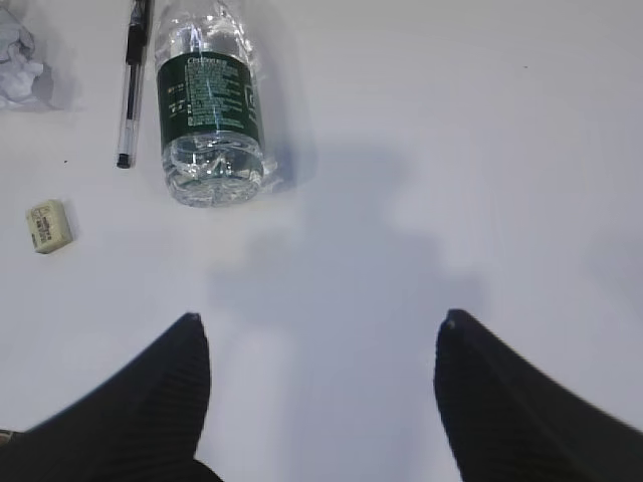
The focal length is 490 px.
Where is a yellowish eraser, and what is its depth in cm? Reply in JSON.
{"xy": [50, 230], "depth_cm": 33.9}
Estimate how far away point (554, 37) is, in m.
0.322
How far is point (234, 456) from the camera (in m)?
0.292
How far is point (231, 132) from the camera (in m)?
0.288
